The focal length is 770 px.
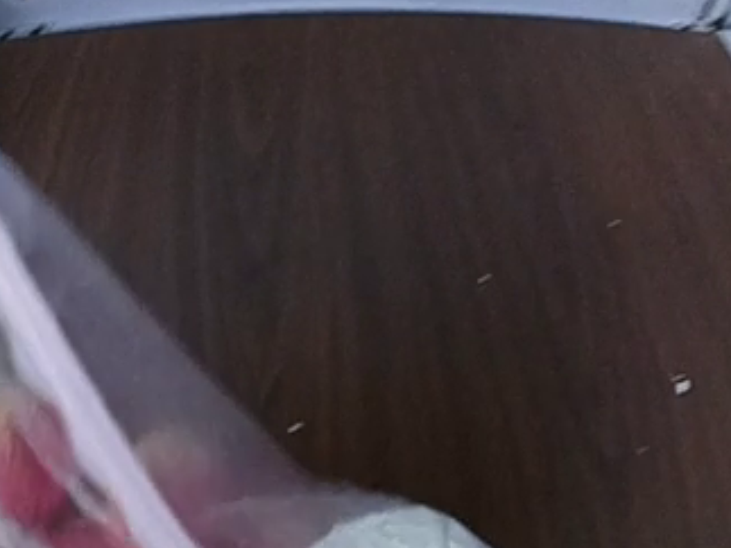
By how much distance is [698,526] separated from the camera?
392 millimetres

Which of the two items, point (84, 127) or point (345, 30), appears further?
point (345, 30)

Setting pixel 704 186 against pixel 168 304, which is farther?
pixel 704 186

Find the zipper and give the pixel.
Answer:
(100, 444)

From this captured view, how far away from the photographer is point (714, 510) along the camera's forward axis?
0.40 meters

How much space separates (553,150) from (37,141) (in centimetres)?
37.4

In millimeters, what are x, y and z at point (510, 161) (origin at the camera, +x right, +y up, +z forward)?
(101, 80, 533)

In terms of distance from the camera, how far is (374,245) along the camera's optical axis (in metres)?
0.48

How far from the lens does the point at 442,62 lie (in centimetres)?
58.7

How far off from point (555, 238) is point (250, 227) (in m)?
0.20

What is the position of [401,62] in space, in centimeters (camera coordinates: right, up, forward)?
(2.6, 16.5, 58.4)

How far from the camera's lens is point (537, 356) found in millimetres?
447

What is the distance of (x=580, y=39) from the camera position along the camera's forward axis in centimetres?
62.2

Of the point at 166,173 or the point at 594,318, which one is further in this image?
the point at 166,173

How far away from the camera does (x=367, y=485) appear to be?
39.7 centimetres

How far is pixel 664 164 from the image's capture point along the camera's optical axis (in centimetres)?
54.8

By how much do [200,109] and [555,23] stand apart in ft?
1.02

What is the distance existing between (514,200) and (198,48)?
0.27 m
